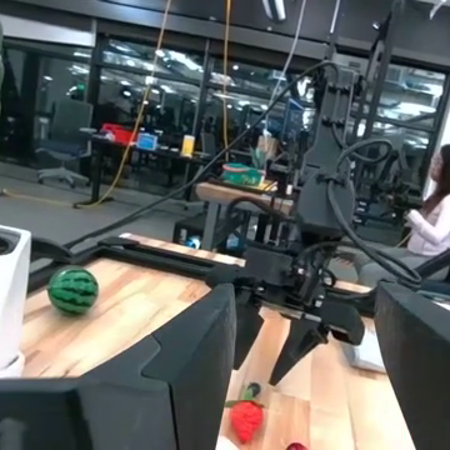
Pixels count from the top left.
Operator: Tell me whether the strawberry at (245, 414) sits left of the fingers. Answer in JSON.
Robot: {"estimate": true}
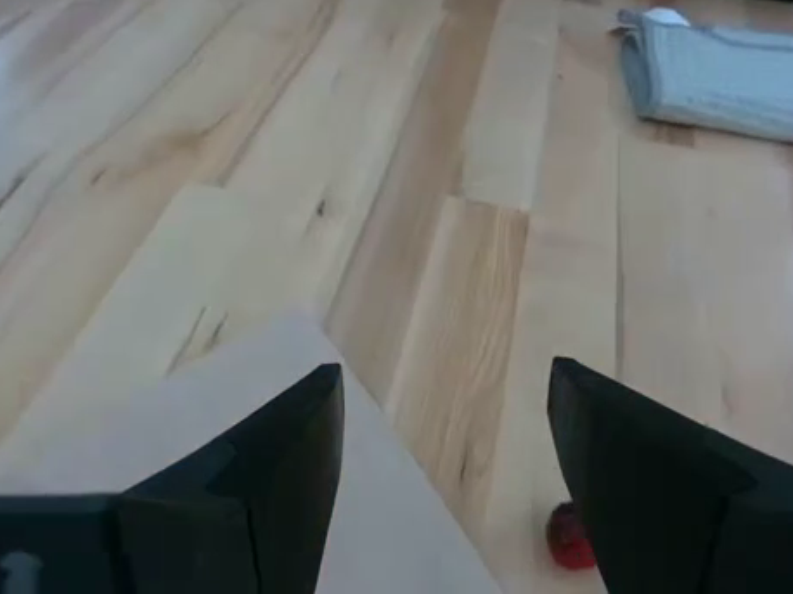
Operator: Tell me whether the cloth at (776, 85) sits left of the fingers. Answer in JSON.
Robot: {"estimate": false}
